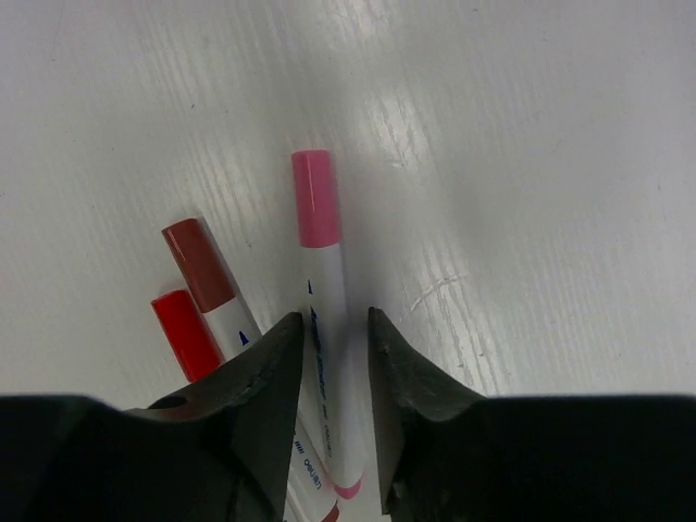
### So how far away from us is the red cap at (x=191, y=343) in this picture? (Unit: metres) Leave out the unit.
0.146

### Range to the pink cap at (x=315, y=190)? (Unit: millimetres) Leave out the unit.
135

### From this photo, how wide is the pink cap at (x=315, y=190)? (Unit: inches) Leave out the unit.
0.5

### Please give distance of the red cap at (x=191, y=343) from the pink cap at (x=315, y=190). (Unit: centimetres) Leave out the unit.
6.7

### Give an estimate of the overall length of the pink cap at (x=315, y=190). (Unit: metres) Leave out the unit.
0.031

